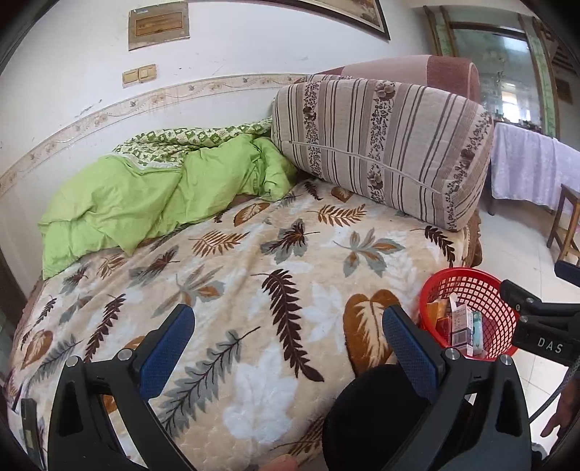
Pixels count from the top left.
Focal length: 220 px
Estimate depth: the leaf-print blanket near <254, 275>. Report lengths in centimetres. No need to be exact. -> ~42 cm
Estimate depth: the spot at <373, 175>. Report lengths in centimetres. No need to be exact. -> ~57 cm
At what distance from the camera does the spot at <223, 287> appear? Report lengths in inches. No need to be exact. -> ~16 in
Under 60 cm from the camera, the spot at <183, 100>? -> no
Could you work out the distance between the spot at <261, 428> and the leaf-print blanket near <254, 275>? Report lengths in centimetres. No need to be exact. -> ~28 cm
